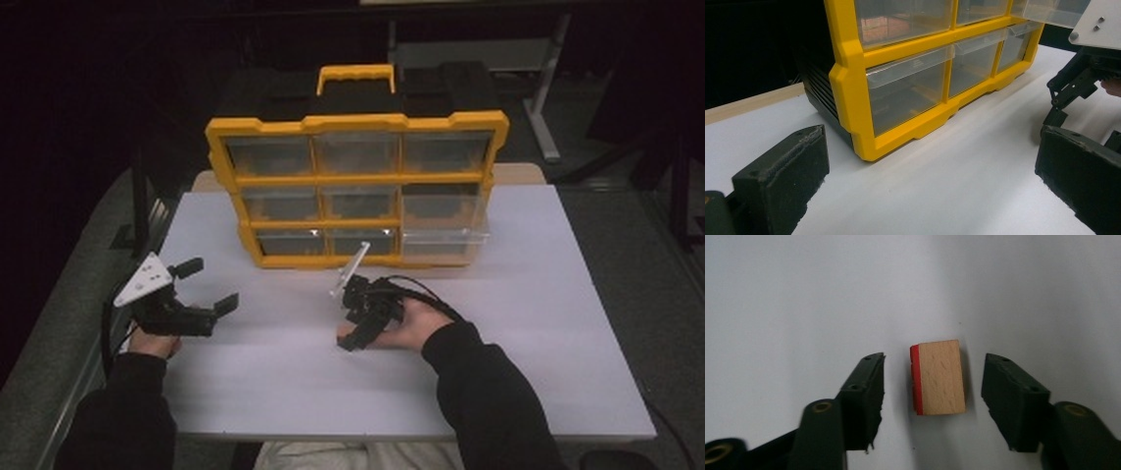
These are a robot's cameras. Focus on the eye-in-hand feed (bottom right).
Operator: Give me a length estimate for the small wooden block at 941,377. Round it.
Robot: 4 cm
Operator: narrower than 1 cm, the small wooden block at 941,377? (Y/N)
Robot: N
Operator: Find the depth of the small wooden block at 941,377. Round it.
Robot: 10 cm
